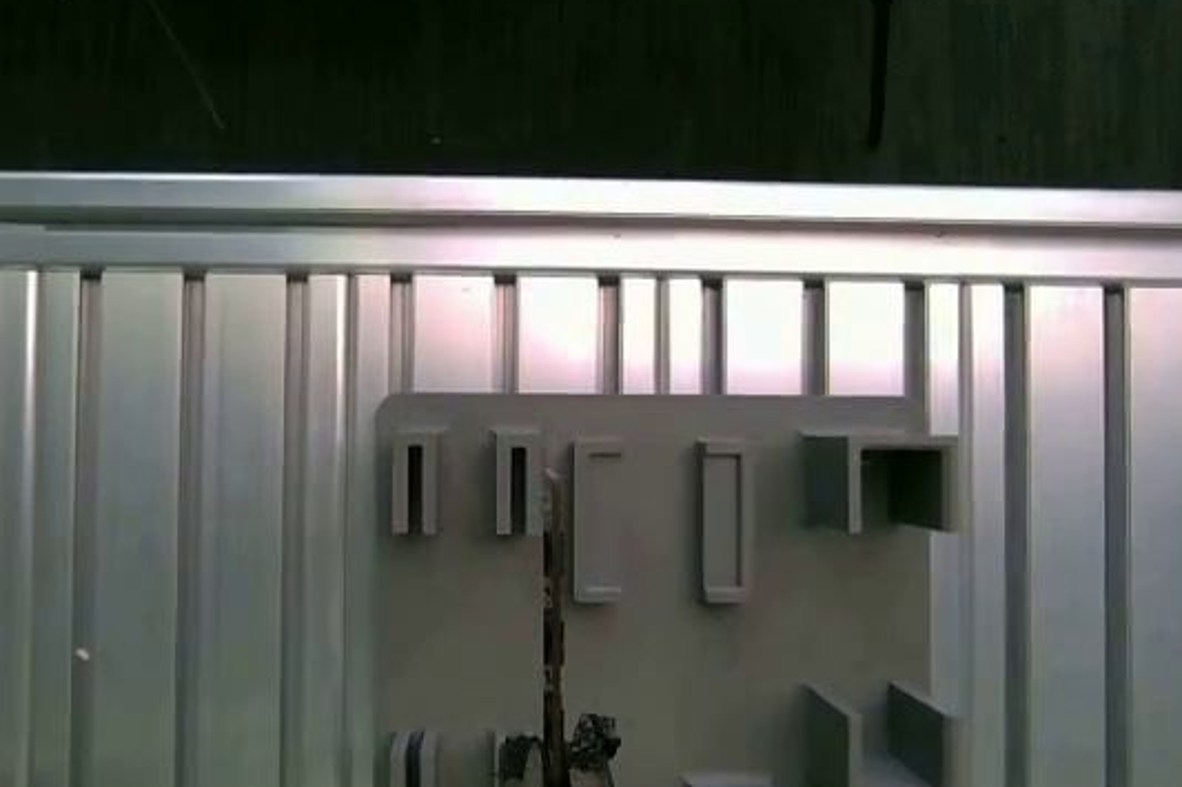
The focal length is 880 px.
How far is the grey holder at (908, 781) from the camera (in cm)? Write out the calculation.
Real size ≈ 4.9 cm
Edge pixels: (806, 753), (953, 746)
Size in the image = √((953 - 806)² + (753 - 746)²) = 147 px
Depth = focal length × real size / size in the image = 880 × 4.9 / 147 = 29.3 cm
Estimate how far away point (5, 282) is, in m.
0.33
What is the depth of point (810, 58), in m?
1.15
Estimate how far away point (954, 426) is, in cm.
33.7
